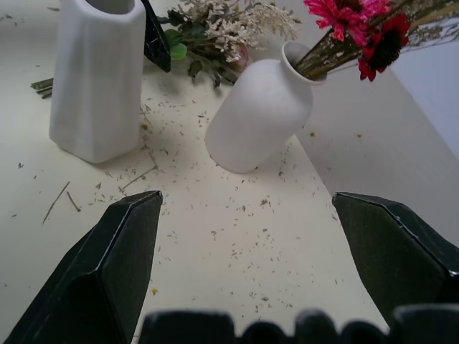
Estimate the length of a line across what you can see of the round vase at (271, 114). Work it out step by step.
Actual span ≈ 7.2 cm
Endpoints: (237, 82), (293, 134)
Span in pixels = √((293 − 237)² + (134 − 82)²) = 76 px
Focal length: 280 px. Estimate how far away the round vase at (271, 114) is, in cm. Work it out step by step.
Depth = focal length × actual span ÷ span in pixels = 280 × 7.2 ÷ 76 = 26.5 cm
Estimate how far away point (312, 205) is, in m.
0.368
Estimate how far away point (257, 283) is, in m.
0.287
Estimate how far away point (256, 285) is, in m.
0.286
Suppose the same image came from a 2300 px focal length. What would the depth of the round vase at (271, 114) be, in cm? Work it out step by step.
Depth = focal length × actual span ÷ span in pixels = 2300 × 7.2 ÷ 76 = 217.9 cm
